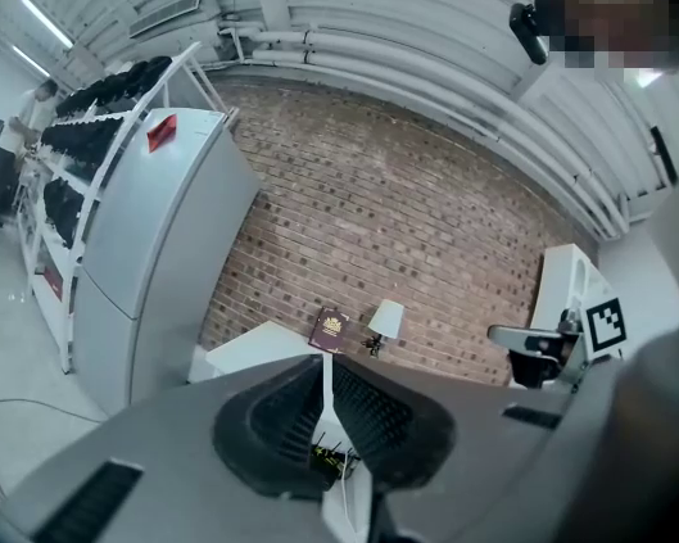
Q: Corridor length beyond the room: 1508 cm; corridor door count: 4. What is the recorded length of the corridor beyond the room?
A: The recorded length of the corridor is 1508 cm.
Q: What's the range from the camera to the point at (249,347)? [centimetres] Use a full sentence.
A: The depth of the point at (249,347) is 69.5 cm.
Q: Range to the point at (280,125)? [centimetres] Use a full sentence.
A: The depth at the point at (280,125) is 113.6 cm.
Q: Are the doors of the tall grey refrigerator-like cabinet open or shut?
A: The doors of the cabinet are shut.
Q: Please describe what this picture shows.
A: The picture shows a wide-angle view past a dark gripper into an indoor space with a brick wall, a tall grey cabinet, shelving with dark items, a small white-shaded lamp, and a dark red book-like item bearing a gold emblem.
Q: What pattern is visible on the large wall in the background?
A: The wall displays a brick pattern in varied brown tones.
